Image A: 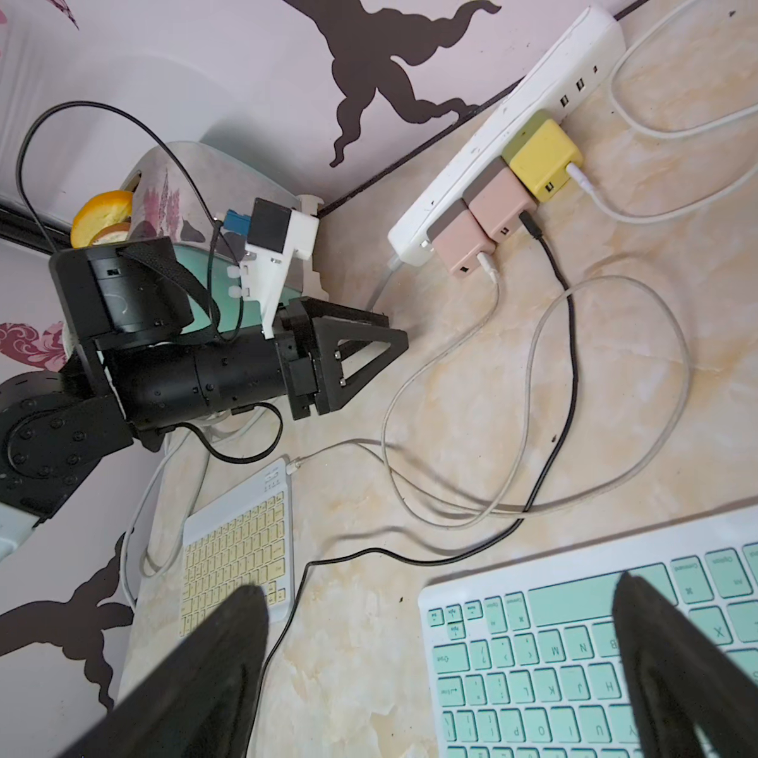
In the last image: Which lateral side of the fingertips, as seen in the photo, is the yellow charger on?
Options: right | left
right
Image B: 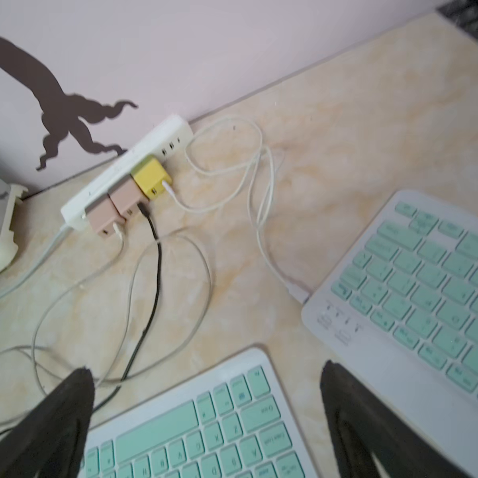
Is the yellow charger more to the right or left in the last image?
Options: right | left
left
